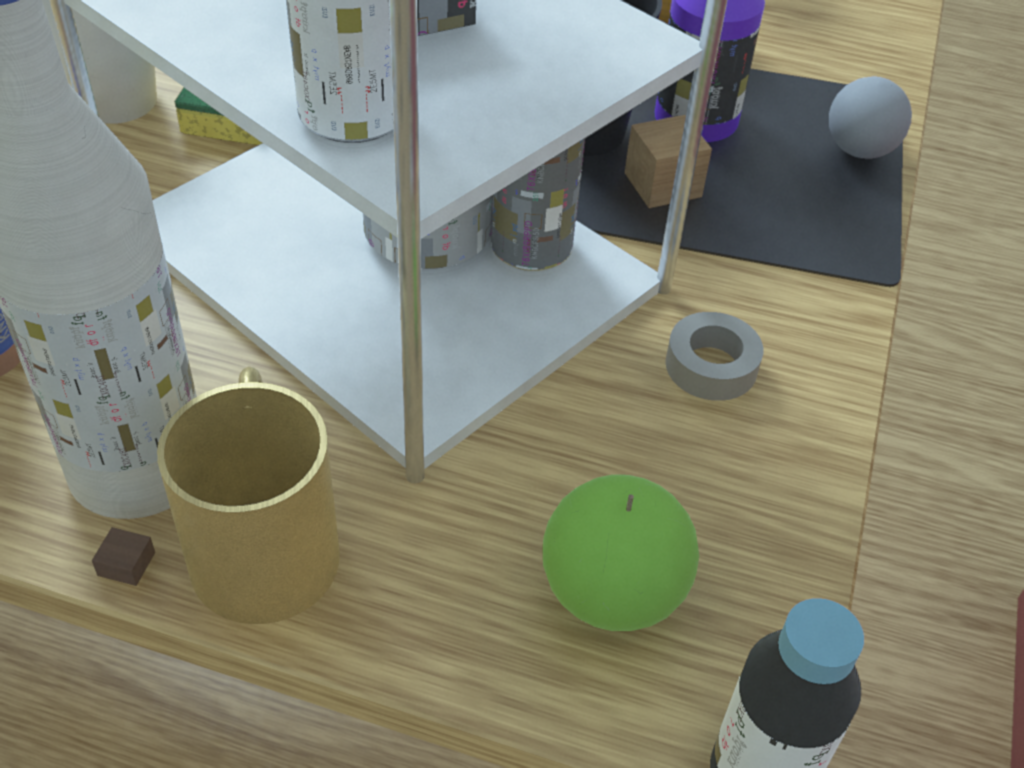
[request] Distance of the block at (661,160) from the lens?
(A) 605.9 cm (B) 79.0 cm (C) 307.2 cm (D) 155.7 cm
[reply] B
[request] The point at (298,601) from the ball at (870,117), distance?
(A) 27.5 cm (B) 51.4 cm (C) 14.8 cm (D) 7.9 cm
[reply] B
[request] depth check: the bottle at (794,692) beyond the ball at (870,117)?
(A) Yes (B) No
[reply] B
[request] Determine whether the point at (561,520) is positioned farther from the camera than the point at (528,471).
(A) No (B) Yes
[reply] A
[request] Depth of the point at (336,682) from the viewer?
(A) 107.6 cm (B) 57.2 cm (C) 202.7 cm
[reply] B
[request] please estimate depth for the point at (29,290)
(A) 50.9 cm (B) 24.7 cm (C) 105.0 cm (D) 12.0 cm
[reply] A
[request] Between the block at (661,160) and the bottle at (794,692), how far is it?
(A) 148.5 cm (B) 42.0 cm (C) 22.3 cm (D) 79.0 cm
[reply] B
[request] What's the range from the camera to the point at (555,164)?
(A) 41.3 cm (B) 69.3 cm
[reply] B
